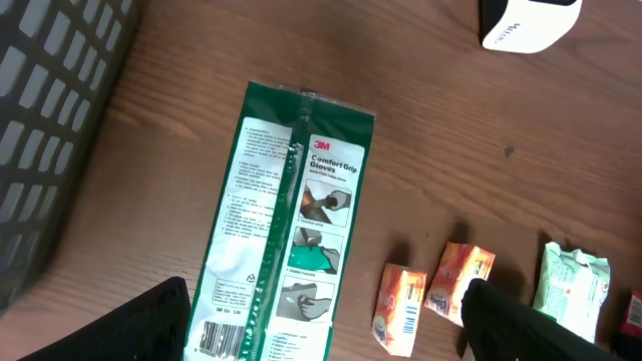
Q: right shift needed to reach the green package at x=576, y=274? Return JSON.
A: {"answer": true}
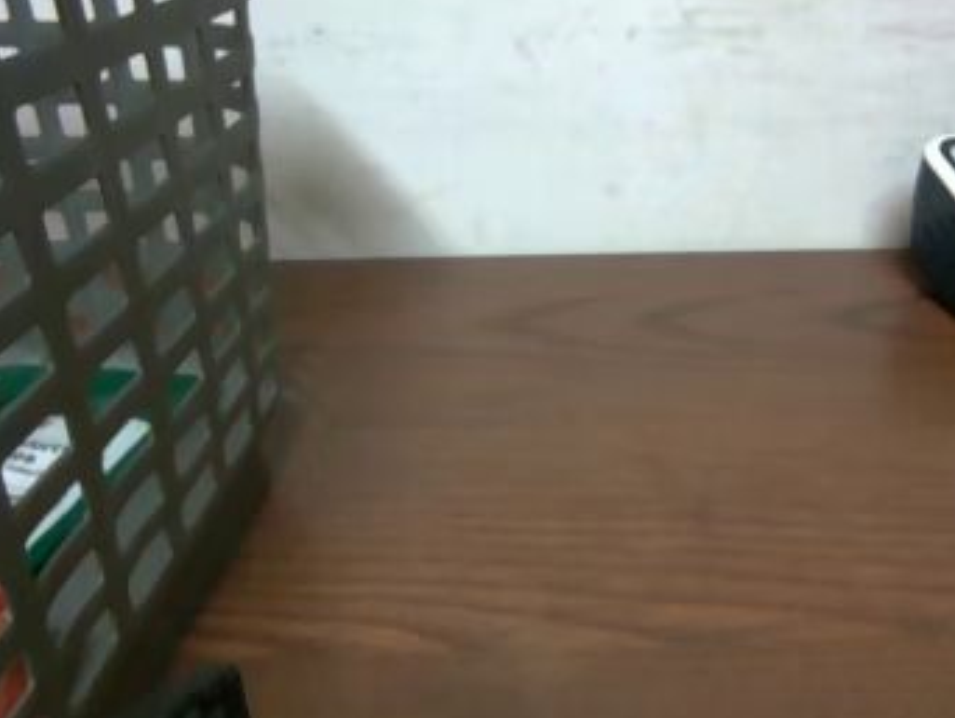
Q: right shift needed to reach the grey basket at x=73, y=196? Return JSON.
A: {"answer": false}
